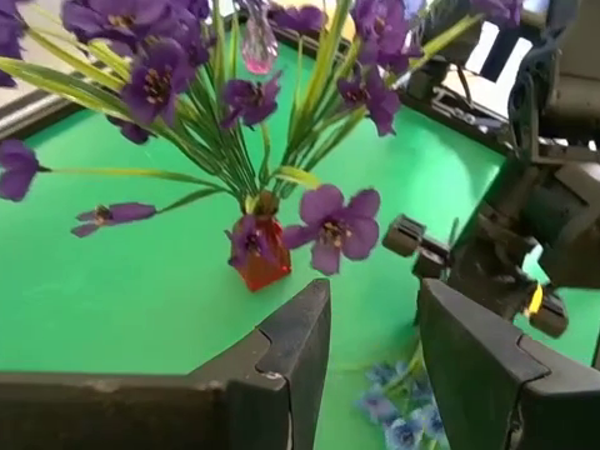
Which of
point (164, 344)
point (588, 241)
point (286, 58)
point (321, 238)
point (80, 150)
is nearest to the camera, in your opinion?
point (321, 238)

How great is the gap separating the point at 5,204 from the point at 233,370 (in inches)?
21.38

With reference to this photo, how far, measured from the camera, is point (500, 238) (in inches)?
12.99

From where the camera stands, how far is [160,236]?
1.576 feet

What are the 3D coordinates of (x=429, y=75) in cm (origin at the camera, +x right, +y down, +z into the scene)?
(20.1, -23.1, 61.6)

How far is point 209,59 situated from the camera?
0.219 metres

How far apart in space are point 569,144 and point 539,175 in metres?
0.033

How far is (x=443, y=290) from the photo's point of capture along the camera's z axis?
3.72 inches

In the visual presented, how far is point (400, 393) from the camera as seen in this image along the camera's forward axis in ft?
1.282

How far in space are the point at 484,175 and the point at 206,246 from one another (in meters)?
0.414

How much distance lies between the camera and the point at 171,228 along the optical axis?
489mm

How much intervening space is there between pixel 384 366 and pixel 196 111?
0.310 m

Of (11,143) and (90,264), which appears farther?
(90,264)

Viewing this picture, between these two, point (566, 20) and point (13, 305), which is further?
point (13, 305)

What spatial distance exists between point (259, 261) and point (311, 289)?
33.0 centimetres

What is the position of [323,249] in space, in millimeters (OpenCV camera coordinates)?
(8, 8, 141)

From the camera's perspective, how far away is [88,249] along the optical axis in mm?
463

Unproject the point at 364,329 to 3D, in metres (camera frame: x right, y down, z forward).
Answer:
(0.070, 0.113, 0.432)

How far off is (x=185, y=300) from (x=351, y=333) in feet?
0.590

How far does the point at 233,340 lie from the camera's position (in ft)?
1.360

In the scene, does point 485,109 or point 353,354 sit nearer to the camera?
point 353,354

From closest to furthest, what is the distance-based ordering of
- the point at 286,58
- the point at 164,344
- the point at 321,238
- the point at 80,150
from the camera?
the point at 321,238 → the point at 164,344 → the point at 80,150 → the point at 286,58

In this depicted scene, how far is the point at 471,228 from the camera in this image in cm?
35.4
